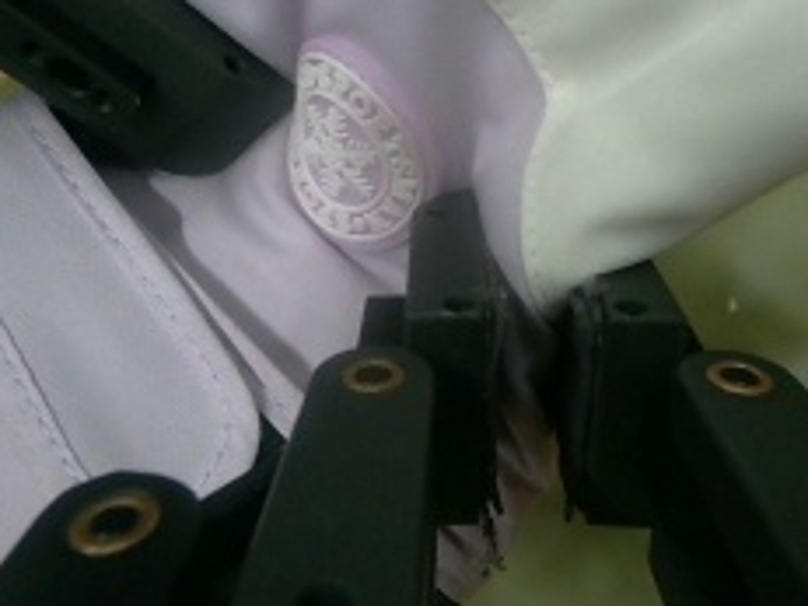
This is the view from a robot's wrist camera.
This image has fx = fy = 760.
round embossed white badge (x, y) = column 355, row 152
